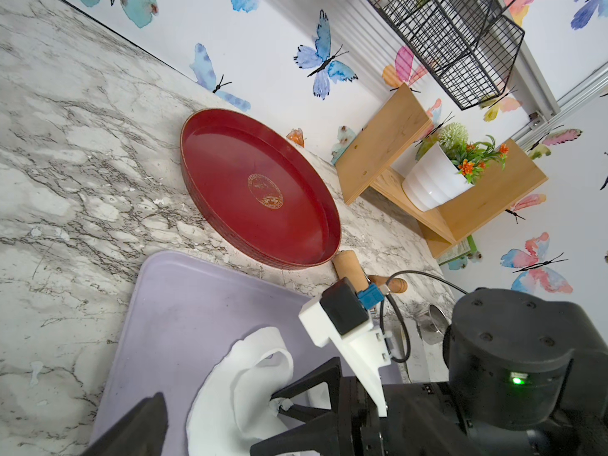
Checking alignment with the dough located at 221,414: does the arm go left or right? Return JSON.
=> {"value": "left"}
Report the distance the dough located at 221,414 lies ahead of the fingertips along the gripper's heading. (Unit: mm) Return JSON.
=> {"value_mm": 102}
